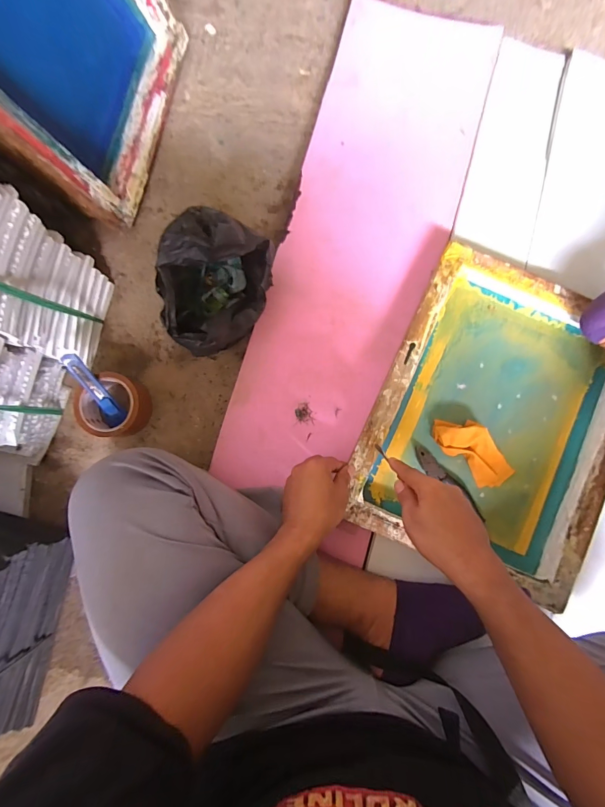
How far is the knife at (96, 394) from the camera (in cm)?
55.8
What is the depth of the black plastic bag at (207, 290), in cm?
53.6
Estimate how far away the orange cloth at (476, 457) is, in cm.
56.7
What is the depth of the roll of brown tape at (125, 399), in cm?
57.9
